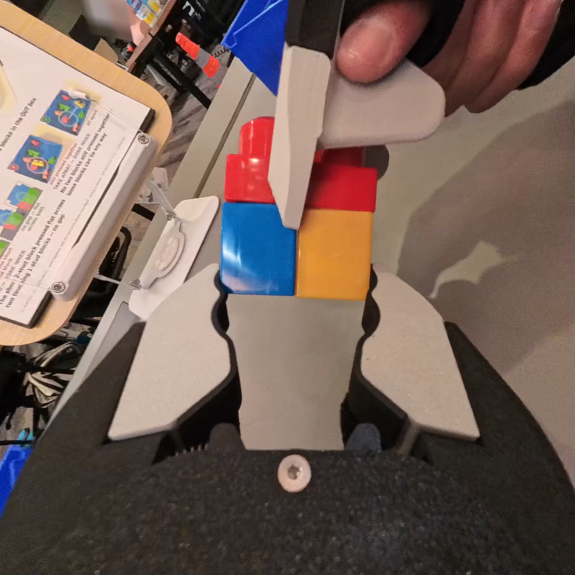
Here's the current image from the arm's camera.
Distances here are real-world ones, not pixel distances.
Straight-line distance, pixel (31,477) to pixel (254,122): 12.6 cm.
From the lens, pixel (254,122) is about 11.4 cm away.
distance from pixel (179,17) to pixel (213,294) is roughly 314.4 cm
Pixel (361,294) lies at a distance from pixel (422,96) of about 7.5 cm.
